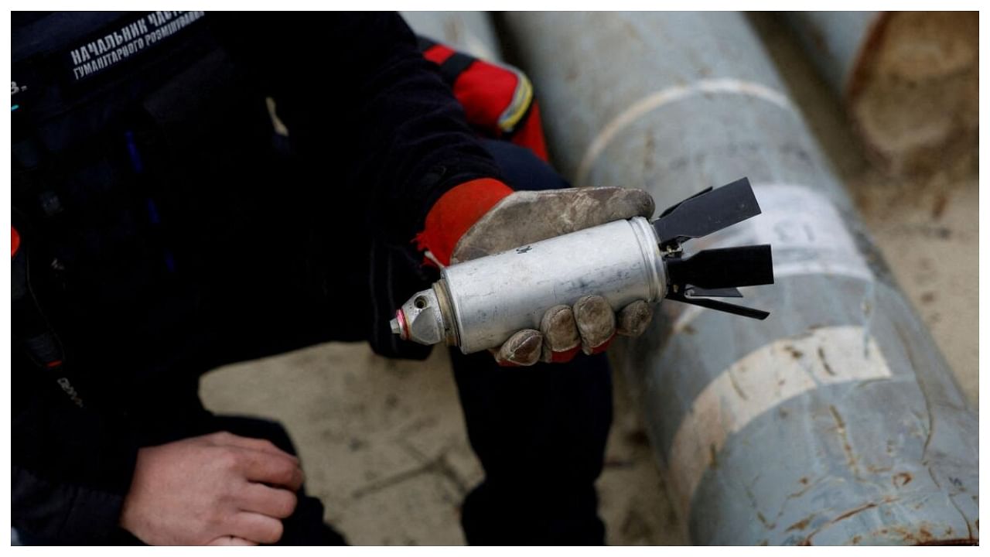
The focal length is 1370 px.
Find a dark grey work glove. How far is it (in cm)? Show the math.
Pixel: (545, 225)
Edges: (545, 191), (573, 356)
Apparent size = sqrt((573 - 545)^2 + (356 - 191)^2) = 167 px
True size: about 11.0 cm
Depth = focal length * true size / apparent size = 1370 * 11.0 / 167 = 90.2 cm
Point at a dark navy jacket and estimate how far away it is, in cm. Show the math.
Pixel: (205, 218)
Edges: (15, 524), (375, 16)
Apparent size = sqrt((375 - 15)^2 + (524 - 16)^2) = 623 px
True size: about 47.2 cm
Depth = focal length * true size / apparent size = 1370 * 47.2 / 623 = 103.8 cm
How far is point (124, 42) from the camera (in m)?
1.00
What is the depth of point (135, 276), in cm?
102.8
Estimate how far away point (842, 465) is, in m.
0.98
